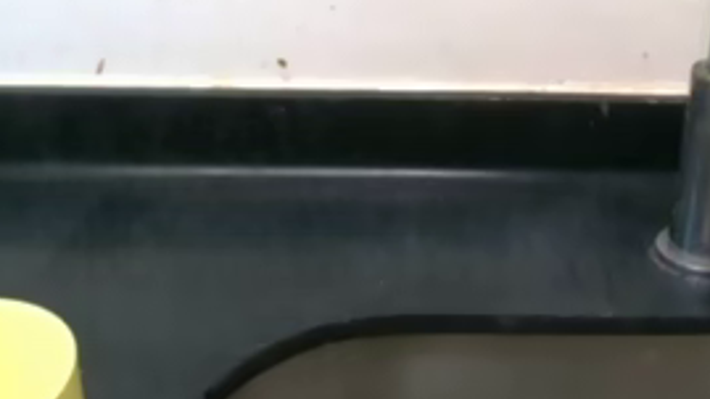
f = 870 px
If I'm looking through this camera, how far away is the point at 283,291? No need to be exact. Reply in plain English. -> Its depth is about 0.42 m.
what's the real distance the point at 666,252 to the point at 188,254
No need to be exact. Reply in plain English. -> Estimated: 0.24 m.
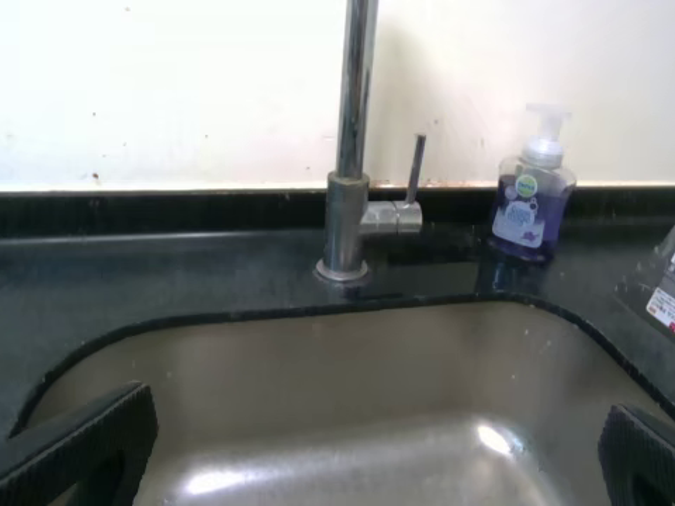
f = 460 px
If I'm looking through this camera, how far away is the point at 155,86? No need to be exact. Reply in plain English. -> Its depth is about 0.44 m.
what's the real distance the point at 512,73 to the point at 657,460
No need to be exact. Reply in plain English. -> Estimated: 0.51 m.
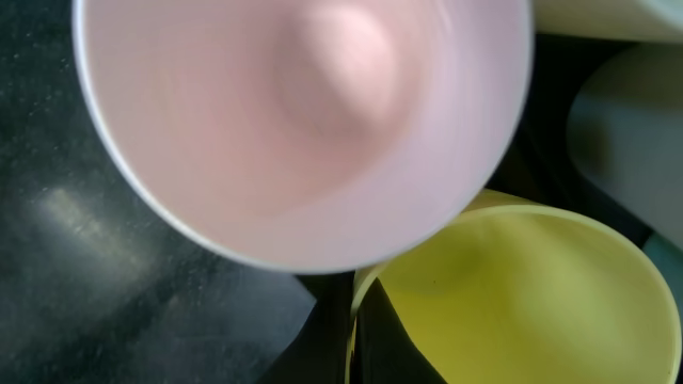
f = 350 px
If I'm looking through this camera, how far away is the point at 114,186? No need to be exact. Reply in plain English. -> Its depth is about 0.15 m.
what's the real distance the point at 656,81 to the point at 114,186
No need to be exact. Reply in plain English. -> Estimated: 0.20 m.
